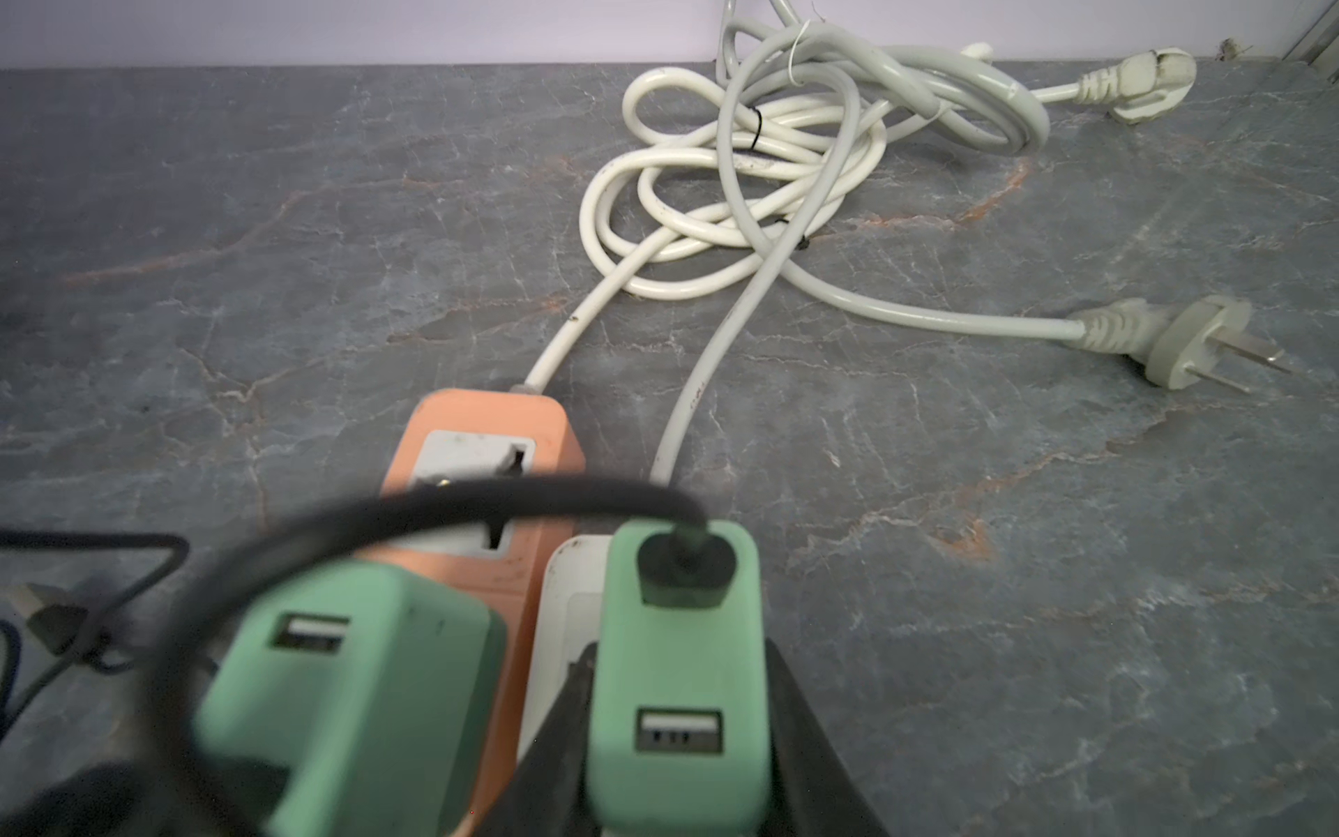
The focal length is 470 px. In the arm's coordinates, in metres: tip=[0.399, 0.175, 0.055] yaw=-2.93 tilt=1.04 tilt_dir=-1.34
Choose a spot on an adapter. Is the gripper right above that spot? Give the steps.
Adapter: at (677, 696)
Going straight down, the gripper lands at: (675, 674)
Offset right in the picture ≈ 0.001 m
Offset up in the picture ≈ -0.004 m
Picture right, in the arm's axes = (cos(yaw), sin(yaw)) = (cos(-2.93), sin(-2.93)) = (-0.978, -0.210)
Picture up, in the arm's axes = (-sin(yaw), cos(yaw)) = (0.210, -0.978)
Move = offset right × picture right + offset up × picture up = 0.001 × (-0.978, -0.210) + (-0.004) × (0.210, -0.978) = (-0.002, 0.004) m
Goal = tip + move = (0.399, 0.175) + (-0.002, 0.004) = (0.397, 0.179) m
Distance to move = √((-0.002)² + 0.004²) = 0.004 m
Lined up (within 0.02 m)? 0.004 < 0.02, so yes
